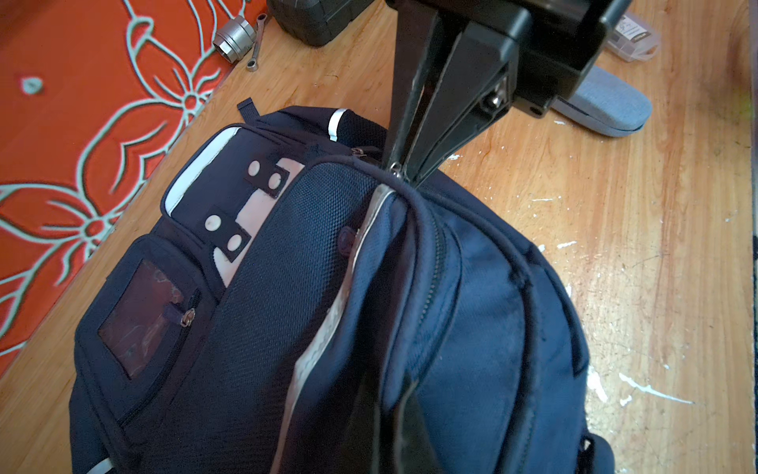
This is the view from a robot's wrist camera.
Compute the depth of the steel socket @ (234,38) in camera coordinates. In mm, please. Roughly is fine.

About 444 mm.

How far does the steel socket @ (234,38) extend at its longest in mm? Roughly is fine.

About 68 mm.

